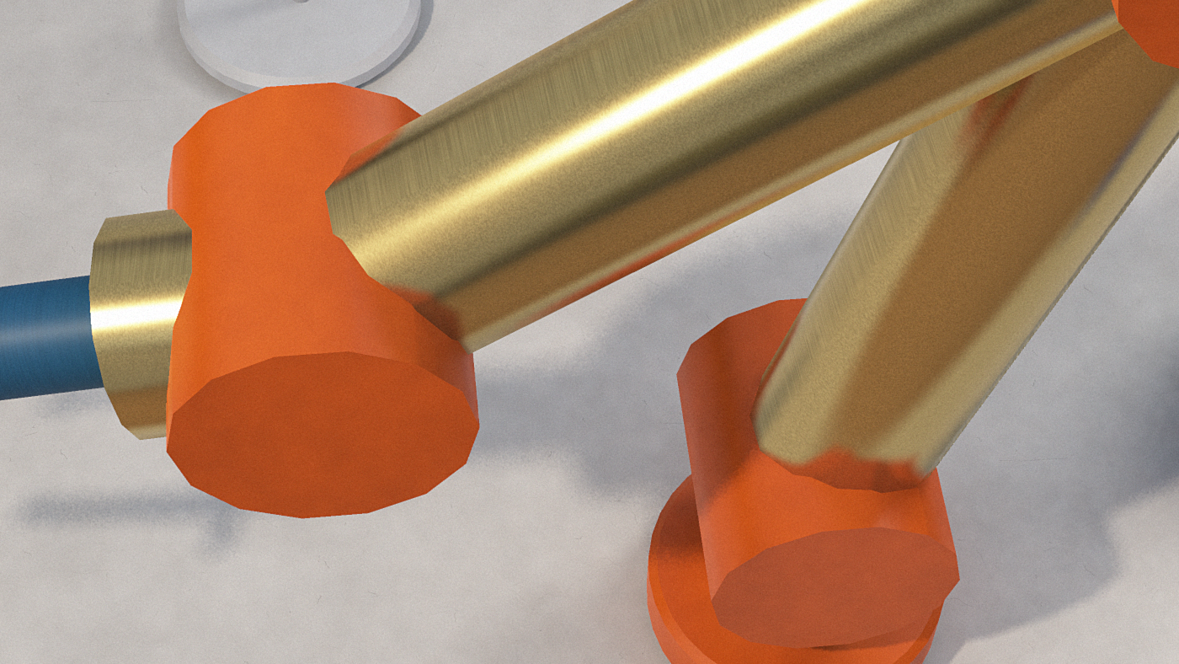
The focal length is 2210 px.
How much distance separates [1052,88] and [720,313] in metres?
0.453

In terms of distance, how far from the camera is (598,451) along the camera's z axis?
111.5cm

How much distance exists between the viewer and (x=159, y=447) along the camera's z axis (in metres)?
1.113

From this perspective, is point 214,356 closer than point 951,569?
Yes

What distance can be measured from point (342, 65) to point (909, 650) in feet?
1.528

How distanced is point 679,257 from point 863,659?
268 millimetres

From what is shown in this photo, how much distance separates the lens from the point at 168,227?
2.542 ft

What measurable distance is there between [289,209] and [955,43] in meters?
0.231

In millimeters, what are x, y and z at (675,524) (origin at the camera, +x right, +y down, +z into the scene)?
(41, 91, 1051)

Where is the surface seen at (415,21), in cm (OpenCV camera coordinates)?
(-9.9, -17.7, 126.4)

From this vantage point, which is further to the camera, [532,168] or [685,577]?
[685,577]

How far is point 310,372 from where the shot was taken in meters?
0.727

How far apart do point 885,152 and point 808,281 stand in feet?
0.332

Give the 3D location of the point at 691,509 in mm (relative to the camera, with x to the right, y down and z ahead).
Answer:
(49, 85, 1056)

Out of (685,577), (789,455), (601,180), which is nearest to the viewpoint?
(601,180)

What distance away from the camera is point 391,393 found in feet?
2.433

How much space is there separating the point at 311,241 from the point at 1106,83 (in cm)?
26.7

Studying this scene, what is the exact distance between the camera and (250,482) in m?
0.779

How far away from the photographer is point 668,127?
2.306 feet

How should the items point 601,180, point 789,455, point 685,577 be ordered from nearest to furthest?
point 601,180 < point 789,455 < point 685,577

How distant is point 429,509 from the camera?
3.592ft

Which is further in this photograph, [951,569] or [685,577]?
[685,577]

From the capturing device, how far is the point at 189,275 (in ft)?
2.492
